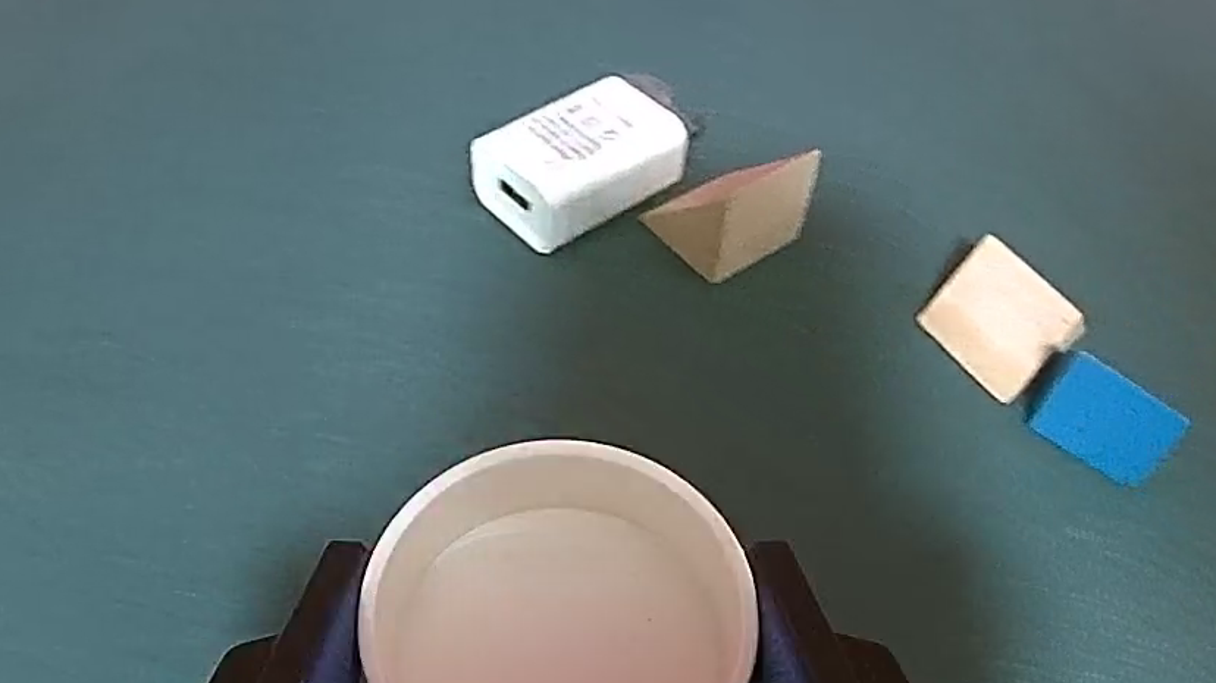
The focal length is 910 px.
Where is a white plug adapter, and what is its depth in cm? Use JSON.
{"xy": [596, 152], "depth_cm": 20.3}
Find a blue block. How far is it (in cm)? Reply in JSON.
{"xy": [1102, 417], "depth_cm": 16.8}
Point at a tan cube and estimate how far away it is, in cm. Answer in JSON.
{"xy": [996, 317], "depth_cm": 19.0}
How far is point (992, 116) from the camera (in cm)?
26.2
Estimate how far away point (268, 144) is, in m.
0.237
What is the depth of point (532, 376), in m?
0.189
